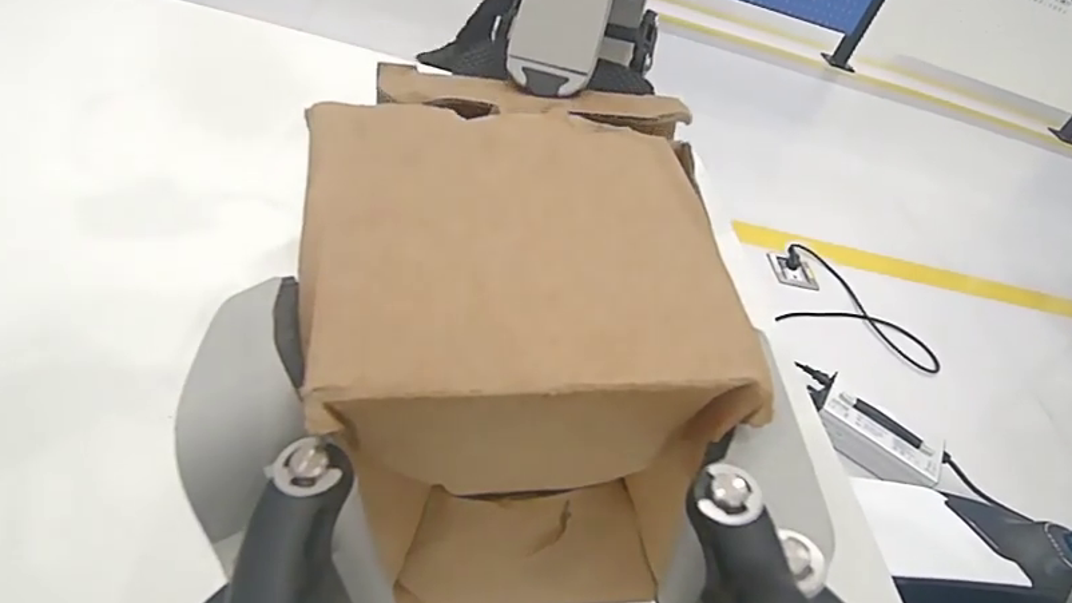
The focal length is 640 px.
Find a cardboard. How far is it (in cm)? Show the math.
Position in the image: (529, 341)
Edge pixels: (303, 342), (751, 327)
Apparent size = √((751 − 303)² + (342 − 327)²) = 448 px
Actual size ≈ 6.9 cm
Depth = focal length × actual size / apparent size = 640 × 6.9 / 448 = 9.9 cm
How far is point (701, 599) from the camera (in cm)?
8.6
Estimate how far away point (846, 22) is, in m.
2.958
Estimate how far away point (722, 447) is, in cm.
10.1
